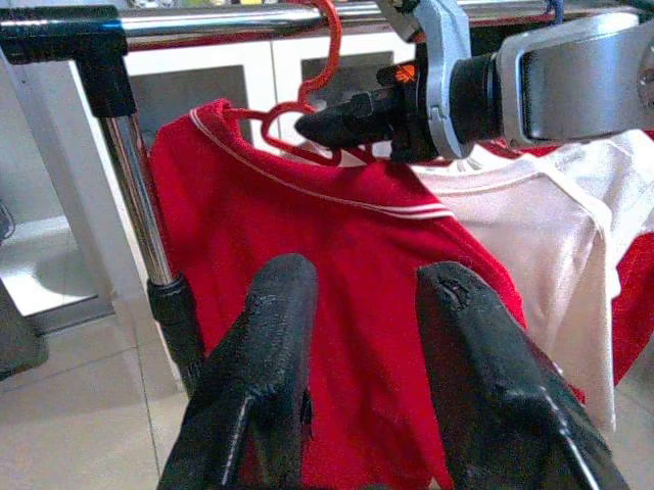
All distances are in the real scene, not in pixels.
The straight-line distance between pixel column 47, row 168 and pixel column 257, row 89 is 59.3 cm.
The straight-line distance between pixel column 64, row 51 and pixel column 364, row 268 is 23.0 cm.
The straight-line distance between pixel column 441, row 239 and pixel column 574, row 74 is 12.7 cm.
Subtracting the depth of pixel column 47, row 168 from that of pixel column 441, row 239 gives -72.8 cm.
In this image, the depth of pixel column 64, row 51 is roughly 19.7 cm.
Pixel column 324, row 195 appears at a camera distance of 31.1 cm.
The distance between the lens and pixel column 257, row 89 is 82.5 cm.
